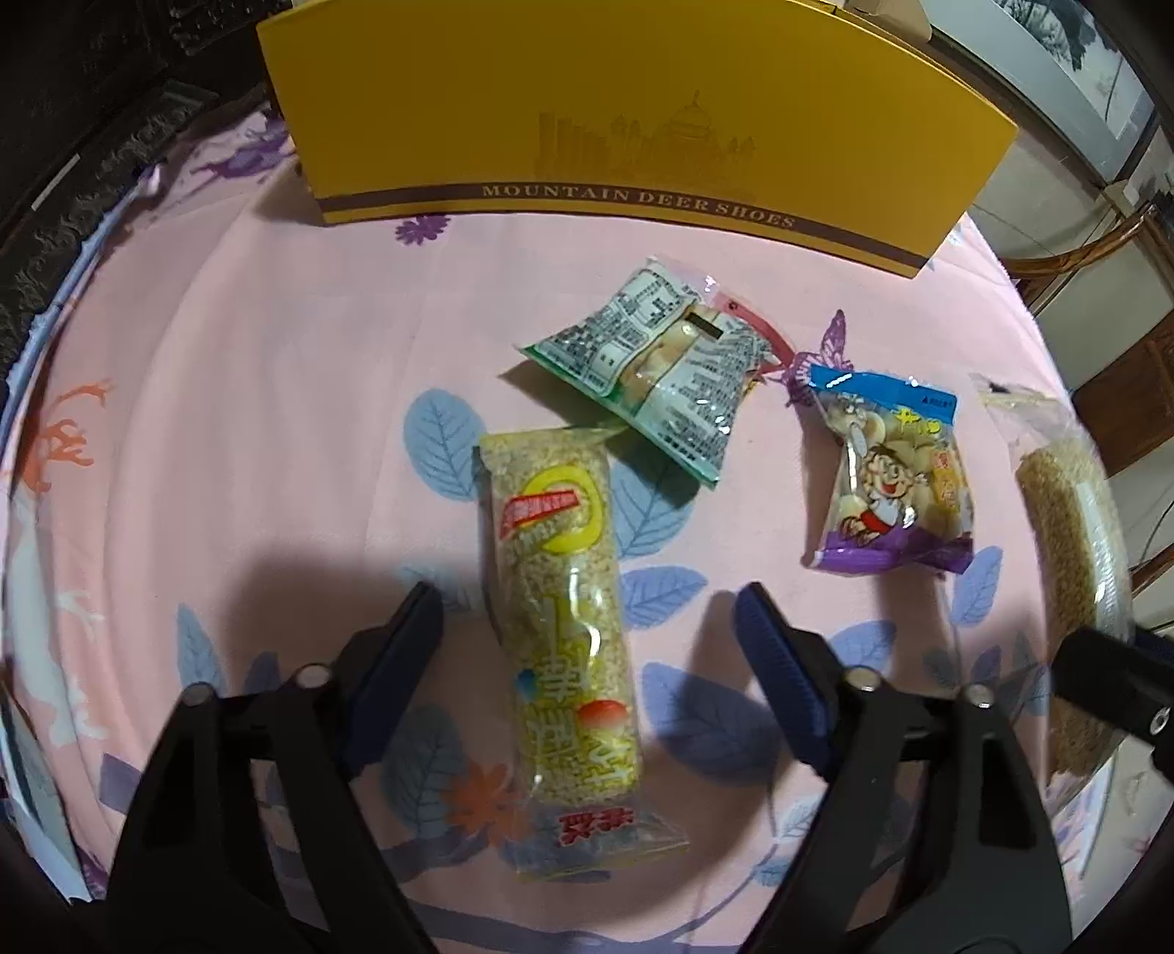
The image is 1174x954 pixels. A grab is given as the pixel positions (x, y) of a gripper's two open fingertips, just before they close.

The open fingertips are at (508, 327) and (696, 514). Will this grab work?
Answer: No

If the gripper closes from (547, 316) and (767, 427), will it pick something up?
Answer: Yes

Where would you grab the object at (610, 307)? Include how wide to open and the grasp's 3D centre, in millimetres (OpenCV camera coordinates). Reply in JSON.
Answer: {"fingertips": [[595, 294], [772, 409]], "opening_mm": 77, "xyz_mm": [34, -42, 152]}

